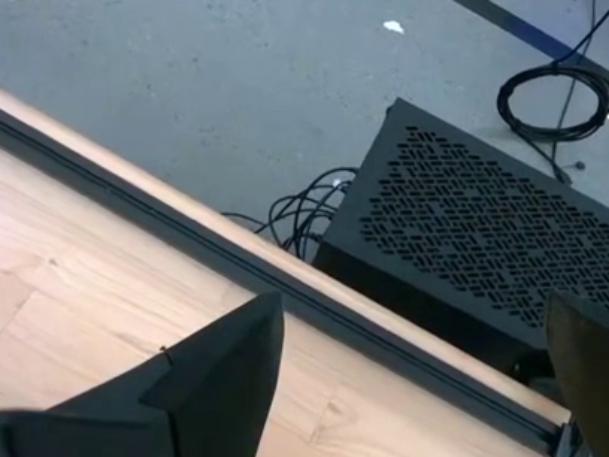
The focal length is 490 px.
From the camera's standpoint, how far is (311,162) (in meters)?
1.297

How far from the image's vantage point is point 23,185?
338 millimetres

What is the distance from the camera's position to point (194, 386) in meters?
0.067

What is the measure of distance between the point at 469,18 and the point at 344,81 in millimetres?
466

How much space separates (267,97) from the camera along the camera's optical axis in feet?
4.389

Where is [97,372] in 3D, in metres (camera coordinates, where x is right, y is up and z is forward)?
(-0.124, -0.087, 0.310)

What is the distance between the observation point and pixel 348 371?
1.035 feet

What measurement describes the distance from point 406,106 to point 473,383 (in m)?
0.470

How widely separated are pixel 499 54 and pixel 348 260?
1100 mm

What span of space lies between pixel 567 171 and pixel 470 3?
60.5 cm

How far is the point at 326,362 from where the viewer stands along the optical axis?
0.316 m

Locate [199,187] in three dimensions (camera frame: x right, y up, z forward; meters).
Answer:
(-0.260, 0.104, 1.267)

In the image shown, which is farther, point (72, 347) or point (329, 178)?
point (329, 178)

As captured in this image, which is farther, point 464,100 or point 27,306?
point 464,100

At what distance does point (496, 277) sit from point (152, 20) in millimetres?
1191

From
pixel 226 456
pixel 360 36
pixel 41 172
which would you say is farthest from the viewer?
pixel 360 36

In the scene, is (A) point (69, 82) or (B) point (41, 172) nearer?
(B) point (41, 172)

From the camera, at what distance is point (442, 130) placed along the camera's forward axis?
676mm

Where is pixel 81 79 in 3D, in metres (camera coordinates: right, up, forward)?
(-0.570, 0.384, 1.325)

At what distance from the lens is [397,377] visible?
31.5 cm

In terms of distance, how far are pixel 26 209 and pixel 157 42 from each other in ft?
3.805

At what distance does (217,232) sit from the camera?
323mm

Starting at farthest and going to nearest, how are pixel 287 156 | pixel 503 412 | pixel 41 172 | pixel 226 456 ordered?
pixel 287 156
pixel 41 172
pixel 503 412
pixel 226 456
